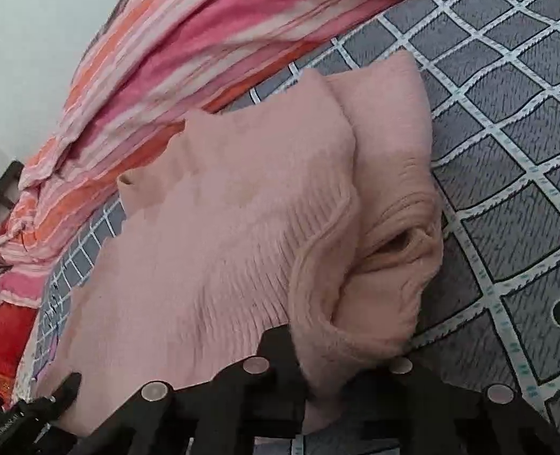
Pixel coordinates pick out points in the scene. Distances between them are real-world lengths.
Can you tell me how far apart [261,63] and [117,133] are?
220mm

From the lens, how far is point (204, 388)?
0.074 m

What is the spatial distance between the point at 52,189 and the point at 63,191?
0.049 metres

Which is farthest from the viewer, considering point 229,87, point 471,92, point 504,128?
point 229,87

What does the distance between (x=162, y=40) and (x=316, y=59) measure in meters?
0.177

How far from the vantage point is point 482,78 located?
0.479 ft

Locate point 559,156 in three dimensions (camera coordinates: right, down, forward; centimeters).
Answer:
(11.5, -3.0, 9.8)

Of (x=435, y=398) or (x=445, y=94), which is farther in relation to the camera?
(x=445, y=94)

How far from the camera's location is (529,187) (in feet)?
0.336

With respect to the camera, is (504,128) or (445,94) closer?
(504,128)

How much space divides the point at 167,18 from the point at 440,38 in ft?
0.866

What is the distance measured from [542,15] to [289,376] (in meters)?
0.238

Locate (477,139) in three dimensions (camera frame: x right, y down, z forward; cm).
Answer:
(9.5, -4.3, 13.6)

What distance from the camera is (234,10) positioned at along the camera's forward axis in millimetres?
259

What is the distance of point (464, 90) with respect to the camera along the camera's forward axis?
6.09 inches

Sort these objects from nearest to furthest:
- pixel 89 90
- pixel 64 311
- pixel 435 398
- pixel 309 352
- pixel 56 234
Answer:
1. pixel 435 398
2. pixel 309 352
3. pixel 89 90
4. pixel 64 311
5. pixel 56 234

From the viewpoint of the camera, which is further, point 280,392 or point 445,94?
point 445,94

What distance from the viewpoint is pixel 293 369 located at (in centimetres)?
8.2

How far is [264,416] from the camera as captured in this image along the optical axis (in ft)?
0.224

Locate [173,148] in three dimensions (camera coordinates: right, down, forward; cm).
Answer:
(-10.8, -7.7, 31.1)

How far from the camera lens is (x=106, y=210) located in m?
0.392

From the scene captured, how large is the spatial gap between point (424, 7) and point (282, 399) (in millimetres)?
258

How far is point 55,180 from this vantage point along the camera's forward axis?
498 millimetres
